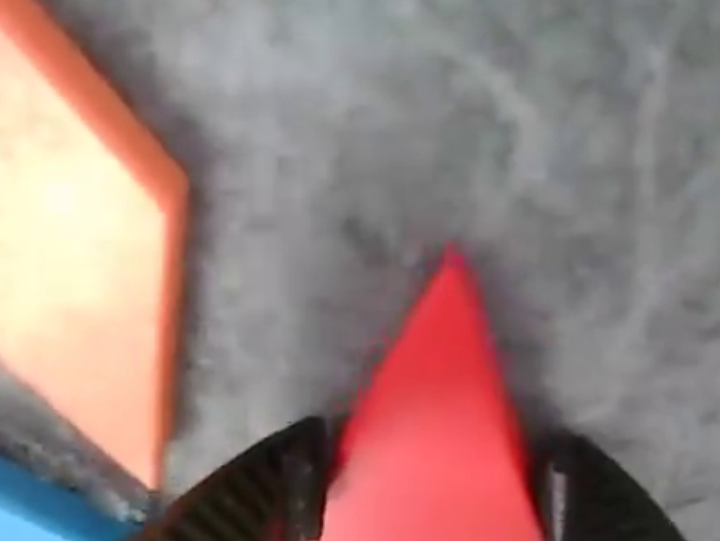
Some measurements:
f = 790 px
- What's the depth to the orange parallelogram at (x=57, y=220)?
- Its depth is about 0.100 m.
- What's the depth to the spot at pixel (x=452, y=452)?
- Its depth is about 0.109 m.
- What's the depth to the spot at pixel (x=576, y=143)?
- Its depth is about 0.096 m.
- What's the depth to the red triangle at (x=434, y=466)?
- Its depth is about 0.111 m.
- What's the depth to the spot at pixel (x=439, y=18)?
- Its depth is about 0.092 m.
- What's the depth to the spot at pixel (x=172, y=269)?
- Its depth is about 0.103 m.
